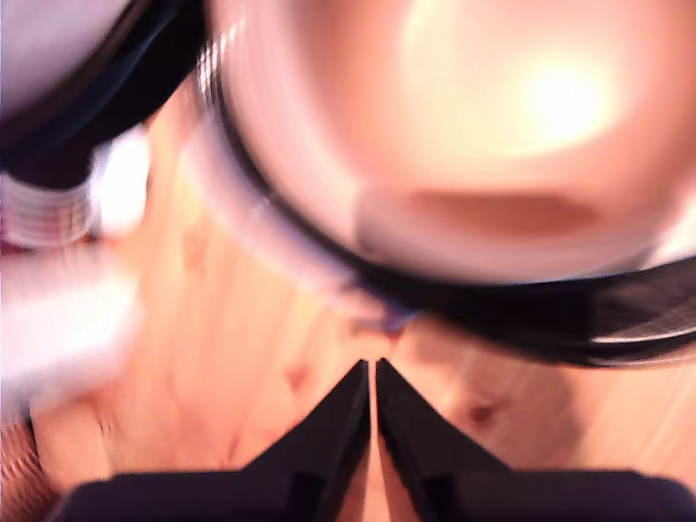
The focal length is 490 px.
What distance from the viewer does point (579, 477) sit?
0.06 m

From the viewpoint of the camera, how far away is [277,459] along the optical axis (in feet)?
0.27

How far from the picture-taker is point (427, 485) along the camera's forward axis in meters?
0.07

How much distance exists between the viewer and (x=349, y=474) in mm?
93

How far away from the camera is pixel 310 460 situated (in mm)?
82

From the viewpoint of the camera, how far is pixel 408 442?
8.8 centimetres

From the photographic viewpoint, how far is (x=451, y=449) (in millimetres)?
84

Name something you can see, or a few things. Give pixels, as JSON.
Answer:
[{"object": "pot", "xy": [489, 140]}]
